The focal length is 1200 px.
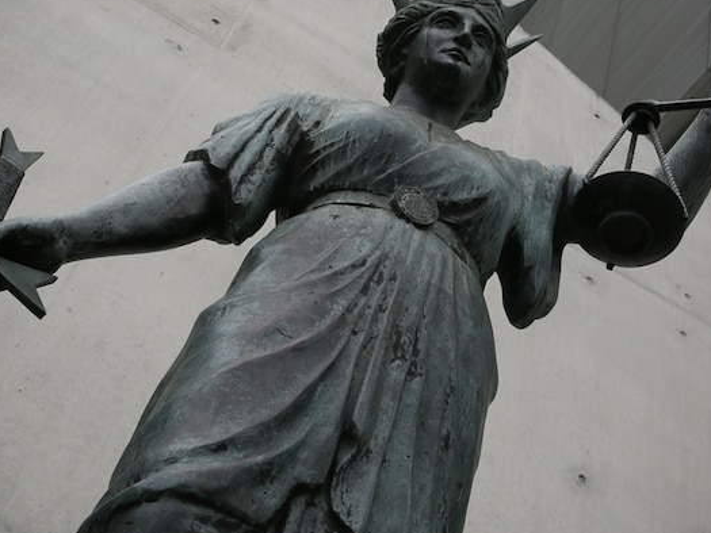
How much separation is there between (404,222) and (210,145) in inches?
16.5

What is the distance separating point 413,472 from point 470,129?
4.07 m

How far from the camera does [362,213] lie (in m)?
2.14

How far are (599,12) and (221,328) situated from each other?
409 inches

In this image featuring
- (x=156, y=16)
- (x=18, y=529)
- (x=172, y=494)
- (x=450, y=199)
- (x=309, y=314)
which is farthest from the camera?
(x=156, y=16)

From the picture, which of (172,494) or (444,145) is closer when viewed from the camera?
(172,494)

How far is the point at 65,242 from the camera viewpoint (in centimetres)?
204

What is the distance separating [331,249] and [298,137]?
370mm

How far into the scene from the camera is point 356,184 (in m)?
2.22

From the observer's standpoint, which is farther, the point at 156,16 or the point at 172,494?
the point at 156,16

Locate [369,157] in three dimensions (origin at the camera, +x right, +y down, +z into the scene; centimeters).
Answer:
(3, -20, 225)

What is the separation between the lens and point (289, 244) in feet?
6.80

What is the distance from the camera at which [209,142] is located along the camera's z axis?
7.49ft

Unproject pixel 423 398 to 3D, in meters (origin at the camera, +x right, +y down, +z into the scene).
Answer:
(0.11, 0.21, 1.87)

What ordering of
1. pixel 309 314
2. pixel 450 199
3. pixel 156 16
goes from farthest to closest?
pixel 156 16, pixel 450 199, pixel 309 314

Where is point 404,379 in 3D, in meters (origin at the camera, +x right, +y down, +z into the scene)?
(0.08, 0.18, 1.88)

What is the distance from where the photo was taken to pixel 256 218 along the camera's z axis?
224cm

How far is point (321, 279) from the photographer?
6.42 ft

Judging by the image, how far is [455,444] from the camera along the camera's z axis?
1.88 m

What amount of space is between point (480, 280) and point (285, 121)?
0.49 metres

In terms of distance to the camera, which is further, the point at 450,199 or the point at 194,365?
the point at 450,199

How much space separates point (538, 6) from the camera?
13.2m

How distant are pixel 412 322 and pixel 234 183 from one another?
48 centimetres
